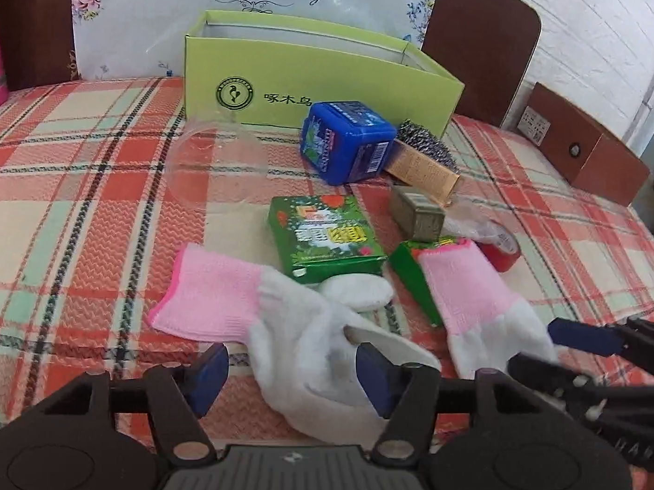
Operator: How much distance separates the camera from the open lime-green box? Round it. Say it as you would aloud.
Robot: Eleven inches.
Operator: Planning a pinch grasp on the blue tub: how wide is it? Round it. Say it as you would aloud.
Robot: Three inches.
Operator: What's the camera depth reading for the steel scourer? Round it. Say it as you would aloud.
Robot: Twelve inches.
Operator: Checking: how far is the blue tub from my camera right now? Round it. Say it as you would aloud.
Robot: Ten inches.
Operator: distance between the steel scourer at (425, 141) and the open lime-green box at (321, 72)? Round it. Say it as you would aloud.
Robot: Five inches.
